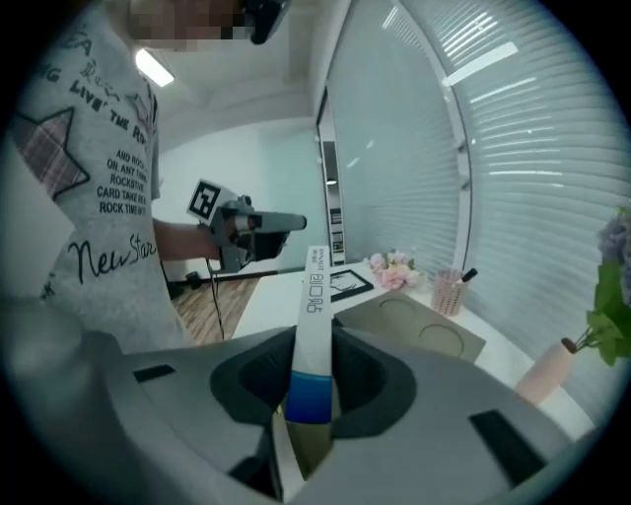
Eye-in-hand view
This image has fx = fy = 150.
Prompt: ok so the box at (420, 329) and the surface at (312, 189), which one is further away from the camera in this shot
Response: the surface at (312, 189)

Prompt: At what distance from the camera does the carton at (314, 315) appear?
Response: 10.7 centimetres

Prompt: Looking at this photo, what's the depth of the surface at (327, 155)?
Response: 209.8 centimetres

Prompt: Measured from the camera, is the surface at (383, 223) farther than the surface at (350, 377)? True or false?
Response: true

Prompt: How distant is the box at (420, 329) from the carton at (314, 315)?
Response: 23.4 centimetres

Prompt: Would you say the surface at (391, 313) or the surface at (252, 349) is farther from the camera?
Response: the surface at (391, 313)

